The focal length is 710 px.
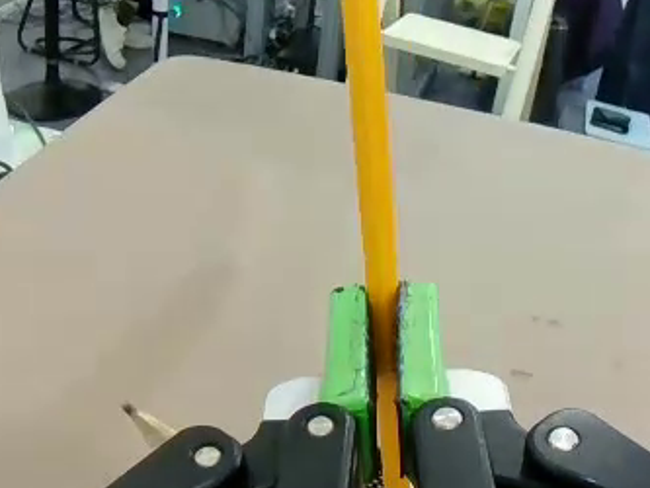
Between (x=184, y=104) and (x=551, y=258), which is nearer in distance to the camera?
(x=551, y=258)

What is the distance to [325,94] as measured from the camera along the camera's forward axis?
699 millimetres

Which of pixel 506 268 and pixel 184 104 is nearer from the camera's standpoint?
pixel 506 268

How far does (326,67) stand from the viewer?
7.686ft

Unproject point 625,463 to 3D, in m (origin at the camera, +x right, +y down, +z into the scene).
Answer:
(0.041, 0.031, 0.089)

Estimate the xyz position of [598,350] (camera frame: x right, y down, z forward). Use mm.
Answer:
(172, 70, 424)

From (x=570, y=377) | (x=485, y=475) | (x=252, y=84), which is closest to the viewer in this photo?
(x=485, y=475)

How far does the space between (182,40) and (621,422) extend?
3.104 m

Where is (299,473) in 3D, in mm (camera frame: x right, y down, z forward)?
(-4, 32, 94)

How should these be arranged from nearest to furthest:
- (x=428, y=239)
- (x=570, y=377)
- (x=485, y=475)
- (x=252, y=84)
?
(x=485, y=475), (x=570, y=377), (x=428, y=239), (x=252, y=84)

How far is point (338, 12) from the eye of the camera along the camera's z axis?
2.213 meters

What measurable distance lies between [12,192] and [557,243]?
418 millimetres

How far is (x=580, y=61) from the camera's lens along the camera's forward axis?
10.103 feet

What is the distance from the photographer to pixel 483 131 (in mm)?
670

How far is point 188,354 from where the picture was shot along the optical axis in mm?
394

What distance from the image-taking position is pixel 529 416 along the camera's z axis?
37.6 centimetres

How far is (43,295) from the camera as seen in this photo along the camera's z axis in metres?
0.418

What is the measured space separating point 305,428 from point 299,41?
255.6cm

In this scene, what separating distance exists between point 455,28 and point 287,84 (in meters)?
1.026

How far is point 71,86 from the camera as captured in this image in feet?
8.255

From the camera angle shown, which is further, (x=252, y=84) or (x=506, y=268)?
(x=252, y=84)

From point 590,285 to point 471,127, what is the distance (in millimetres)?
247

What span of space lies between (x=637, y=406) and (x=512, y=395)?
78 mm
